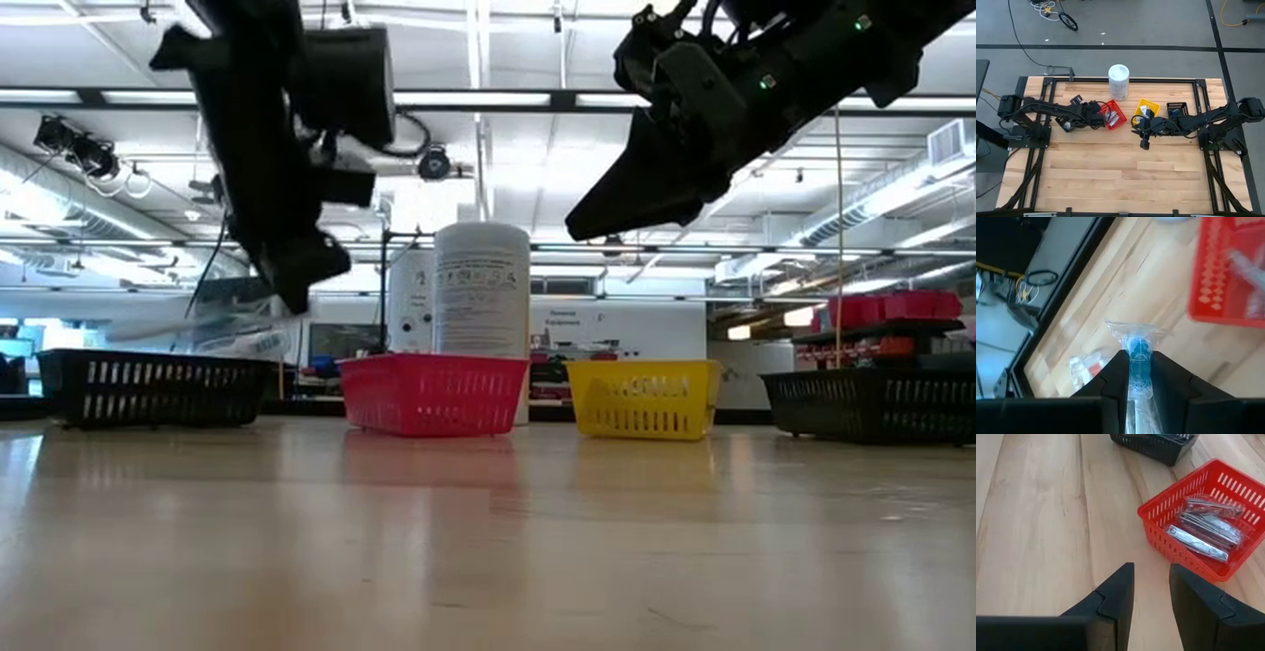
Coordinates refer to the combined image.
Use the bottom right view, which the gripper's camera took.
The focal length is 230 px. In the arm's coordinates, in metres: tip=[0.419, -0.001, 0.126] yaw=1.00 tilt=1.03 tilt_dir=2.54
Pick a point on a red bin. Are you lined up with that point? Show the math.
Red bin: pixel (1214, 520)
Going straight down, the gripper lands at: (1140, 640)
Error right in the picture ≈ 0.097 m
Error up in the picture ≈ 0.142 m
Picture right, in the arm's axes = (cos(yaw), sin(yaw)) = (cos(1.00), sin(1.00)) = (0.540, 0.841)
Picture up, in the arm's axes = (-sin(yaw), cos(yaw)) = (-0.841, 0.540)
Move = error right × picture right + error up × picture up = 0.097 × (0.540, 0.841) + 0.142 × (-0.841, 0.540) = (-0.067, 0.158) m
Target = tip + move = (0.419, -0.001) + (-0.067, 0.158) = (0.352, 0.157) m
Distance to move = √((-0.067)² + 0.158²) = 0.172 m
Lined up (within 0.02 m)? 0.172 ≥ 0.02, so no
